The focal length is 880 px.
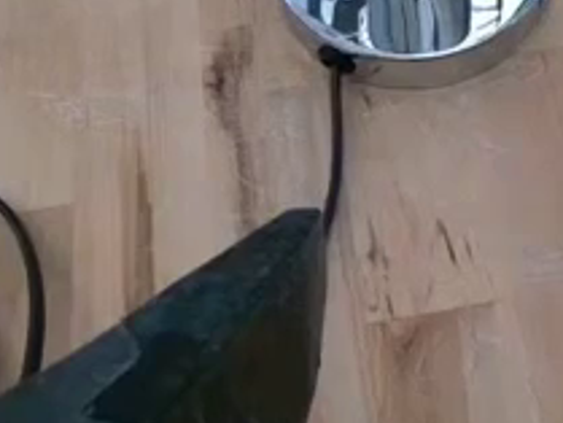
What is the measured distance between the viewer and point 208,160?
29.3 centimetres

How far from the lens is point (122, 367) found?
71mm

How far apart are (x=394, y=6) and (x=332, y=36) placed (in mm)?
23

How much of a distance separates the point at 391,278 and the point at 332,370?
0.032 metres

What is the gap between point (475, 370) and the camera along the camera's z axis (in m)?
0.247

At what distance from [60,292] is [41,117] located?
2.56 inches

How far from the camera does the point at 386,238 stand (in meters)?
0.269

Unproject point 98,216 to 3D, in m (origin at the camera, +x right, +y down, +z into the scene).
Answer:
(-0.056, 0.001, 0.292)

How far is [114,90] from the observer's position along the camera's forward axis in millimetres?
311

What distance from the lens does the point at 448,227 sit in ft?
0.873

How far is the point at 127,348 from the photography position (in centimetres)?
7.4

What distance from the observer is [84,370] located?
71 millimetres

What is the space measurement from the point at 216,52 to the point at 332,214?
0.077 metres

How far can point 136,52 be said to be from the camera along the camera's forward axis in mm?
316

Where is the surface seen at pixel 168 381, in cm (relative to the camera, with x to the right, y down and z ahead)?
(-0.8, 1.2, 6.8)

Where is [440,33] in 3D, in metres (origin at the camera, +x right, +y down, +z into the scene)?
(0.052, -0.058, 0.277)
